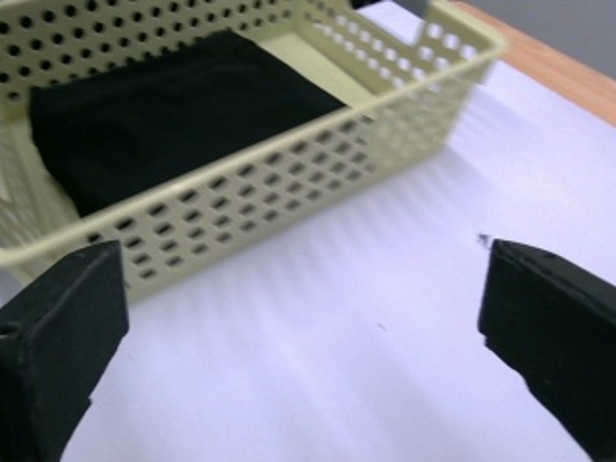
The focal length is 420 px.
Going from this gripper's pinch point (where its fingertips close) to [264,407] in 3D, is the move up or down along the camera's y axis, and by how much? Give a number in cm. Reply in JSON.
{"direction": "down", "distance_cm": 7.7}

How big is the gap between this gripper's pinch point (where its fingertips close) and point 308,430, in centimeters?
11.7

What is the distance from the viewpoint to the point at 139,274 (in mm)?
205

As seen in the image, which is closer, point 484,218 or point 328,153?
point 328,153

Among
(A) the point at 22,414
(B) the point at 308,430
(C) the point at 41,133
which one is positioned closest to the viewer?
(A) the point at 22,414

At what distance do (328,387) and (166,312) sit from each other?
94mm

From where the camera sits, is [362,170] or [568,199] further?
[568,199]

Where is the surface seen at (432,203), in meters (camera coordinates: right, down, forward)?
(0.080, -0.018, 0.282)

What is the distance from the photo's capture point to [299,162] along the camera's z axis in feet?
0.700

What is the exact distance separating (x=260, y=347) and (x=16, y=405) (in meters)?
0.162

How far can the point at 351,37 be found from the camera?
0.343 meters

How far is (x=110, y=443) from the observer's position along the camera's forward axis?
182mm

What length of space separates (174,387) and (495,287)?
0.161 meters

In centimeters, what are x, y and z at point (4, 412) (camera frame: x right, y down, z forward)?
(-4.5, 2.7, 5.8)

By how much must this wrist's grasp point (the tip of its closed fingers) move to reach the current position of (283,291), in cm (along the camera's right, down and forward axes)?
(-1.2, 2.8, 12.2)

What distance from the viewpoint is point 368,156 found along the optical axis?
251 mm

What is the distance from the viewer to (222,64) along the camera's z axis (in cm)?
30.4

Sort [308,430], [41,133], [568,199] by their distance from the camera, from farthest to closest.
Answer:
[568,199] > [41,133] > [308,430]

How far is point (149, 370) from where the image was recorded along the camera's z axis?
0.665ft

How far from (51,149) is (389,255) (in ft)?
0.741

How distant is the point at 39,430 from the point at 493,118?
0.355 metres

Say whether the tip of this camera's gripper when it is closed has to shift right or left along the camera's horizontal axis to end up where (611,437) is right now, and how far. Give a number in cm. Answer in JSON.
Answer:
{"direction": "right", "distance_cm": 5.0}

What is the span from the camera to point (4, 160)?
0.233 meters

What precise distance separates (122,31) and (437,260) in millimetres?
279

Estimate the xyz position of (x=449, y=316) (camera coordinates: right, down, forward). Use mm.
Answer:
(75, 46, 233)

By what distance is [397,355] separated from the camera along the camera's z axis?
0.218m

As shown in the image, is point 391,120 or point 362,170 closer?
point 391,120
